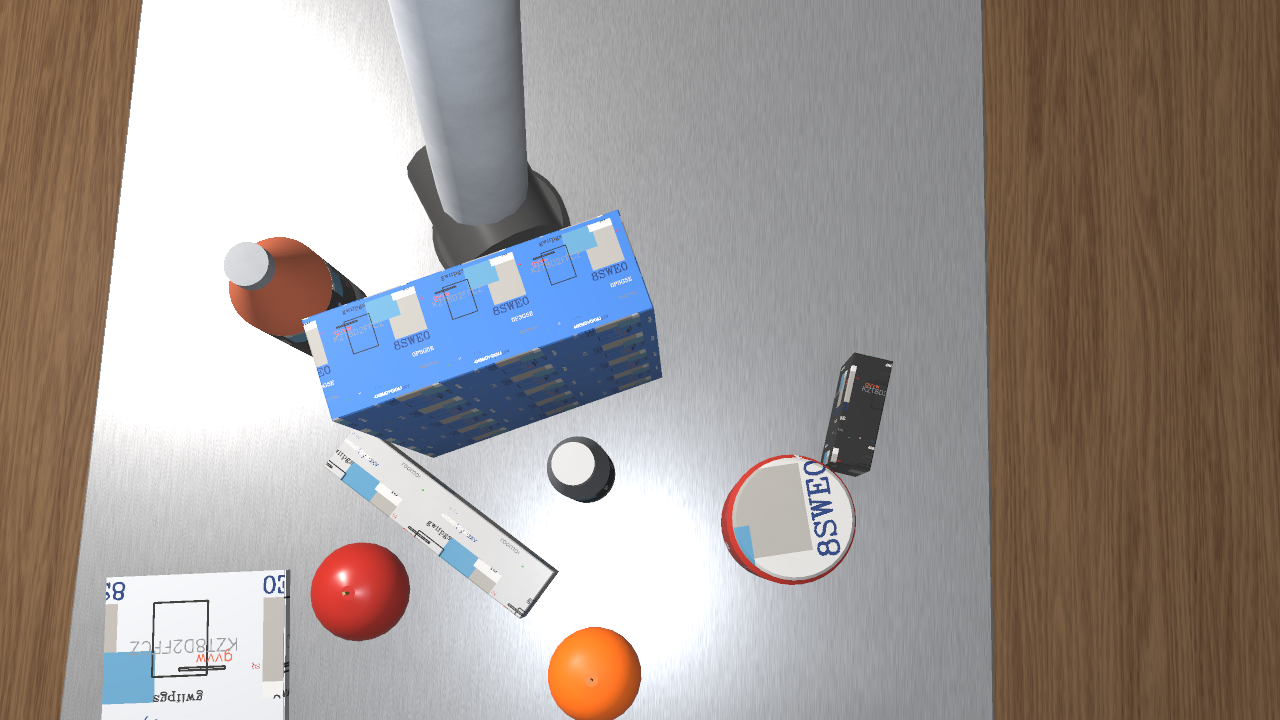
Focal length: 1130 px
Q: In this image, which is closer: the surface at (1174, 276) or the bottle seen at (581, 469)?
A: the bottle seen at (581, 469)
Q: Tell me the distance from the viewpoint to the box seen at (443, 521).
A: 85.8 cm
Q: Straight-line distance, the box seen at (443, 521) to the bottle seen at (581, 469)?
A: 14.3 cm
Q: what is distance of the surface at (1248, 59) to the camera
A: 172.2 cm
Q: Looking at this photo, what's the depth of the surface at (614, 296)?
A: 64.7 cm
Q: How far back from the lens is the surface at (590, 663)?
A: 81.0 cm
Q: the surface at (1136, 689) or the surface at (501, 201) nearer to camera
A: the surface at (501, 201)
